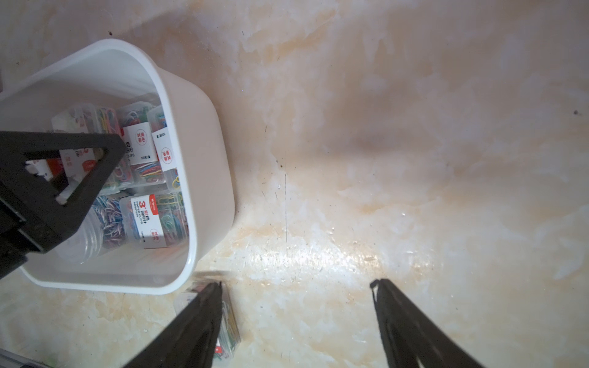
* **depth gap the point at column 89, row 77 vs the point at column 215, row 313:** 6.8 centimeters
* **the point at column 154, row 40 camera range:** 20.1 centimeters
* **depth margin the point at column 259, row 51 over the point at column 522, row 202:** 3.7 centimeters
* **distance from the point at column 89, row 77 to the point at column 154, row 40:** 7.2 centimeters
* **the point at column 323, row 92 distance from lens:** 16.1 centimeters
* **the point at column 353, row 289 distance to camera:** 17.7 centimeters
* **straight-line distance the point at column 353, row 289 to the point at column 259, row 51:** 20.3 centimeters
